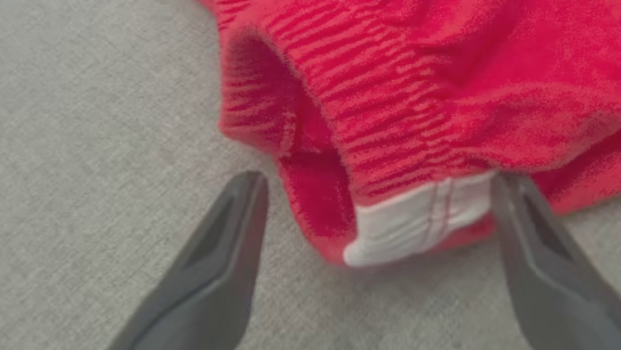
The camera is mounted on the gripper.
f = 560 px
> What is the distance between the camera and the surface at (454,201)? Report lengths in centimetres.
Roughly 11 centimetres.
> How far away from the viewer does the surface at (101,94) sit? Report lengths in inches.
Roughly 8 inches.
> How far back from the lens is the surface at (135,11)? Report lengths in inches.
Roughly 9 inches.
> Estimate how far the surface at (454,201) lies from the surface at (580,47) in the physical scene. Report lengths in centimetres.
Roughly 4 centimetres.
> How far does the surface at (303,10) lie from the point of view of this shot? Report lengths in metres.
Roughly 0.10 metres.
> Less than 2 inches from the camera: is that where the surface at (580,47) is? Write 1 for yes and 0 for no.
0
